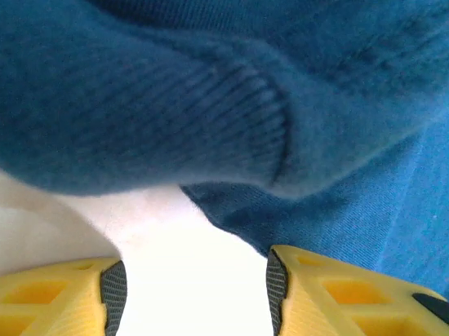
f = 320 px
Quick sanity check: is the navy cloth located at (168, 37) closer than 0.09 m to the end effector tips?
yes
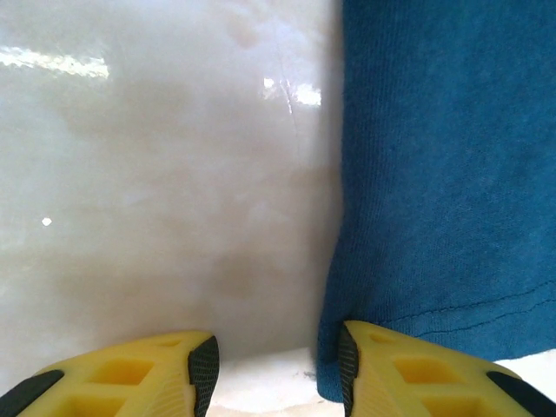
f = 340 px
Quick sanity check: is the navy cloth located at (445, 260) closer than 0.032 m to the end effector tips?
no
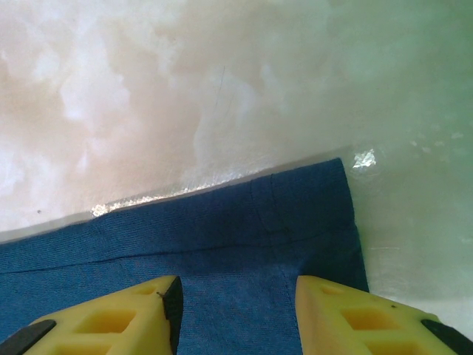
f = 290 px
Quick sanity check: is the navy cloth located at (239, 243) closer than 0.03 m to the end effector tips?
yes
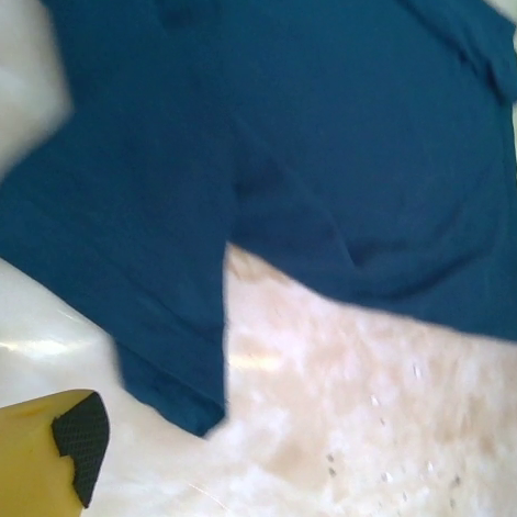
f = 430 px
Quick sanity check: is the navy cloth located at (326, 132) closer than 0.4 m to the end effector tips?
yes
